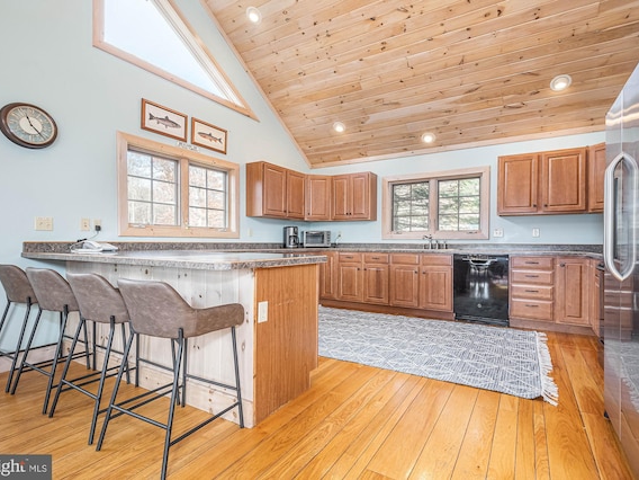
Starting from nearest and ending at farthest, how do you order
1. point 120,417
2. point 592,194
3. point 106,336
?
point 120,417
point 106,336
point 592,194

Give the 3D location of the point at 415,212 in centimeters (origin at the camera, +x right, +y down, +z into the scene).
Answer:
(153, -44, 509)

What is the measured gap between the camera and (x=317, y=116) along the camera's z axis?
5072mm

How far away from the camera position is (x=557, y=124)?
157 inches

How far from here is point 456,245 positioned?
15.4ft

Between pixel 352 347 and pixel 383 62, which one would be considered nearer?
pixel 352 347

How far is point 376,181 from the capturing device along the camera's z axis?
17.7 ft

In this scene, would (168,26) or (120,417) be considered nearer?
(120,417)

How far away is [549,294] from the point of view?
11.7 ft

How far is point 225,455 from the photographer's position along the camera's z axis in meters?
1.55

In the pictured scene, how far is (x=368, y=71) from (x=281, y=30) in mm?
1179

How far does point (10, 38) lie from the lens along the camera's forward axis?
2634mm

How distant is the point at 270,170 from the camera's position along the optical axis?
188 inches

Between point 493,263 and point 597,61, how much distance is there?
234cm

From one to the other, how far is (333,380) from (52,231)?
263cm

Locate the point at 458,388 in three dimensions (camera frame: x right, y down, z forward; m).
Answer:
(0.96, 1.01, 2.19)

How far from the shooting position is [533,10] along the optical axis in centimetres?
302

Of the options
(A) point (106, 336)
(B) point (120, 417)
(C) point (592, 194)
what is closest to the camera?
(B) point (120, 417)

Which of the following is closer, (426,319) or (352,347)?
(352,347)

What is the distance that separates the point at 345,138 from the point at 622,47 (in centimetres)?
337

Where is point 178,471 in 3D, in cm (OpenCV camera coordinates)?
(-61, 101, 145)

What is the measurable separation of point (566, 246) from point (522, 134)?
156 centimetres

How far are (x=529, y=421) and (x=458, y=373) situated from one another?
662 mm
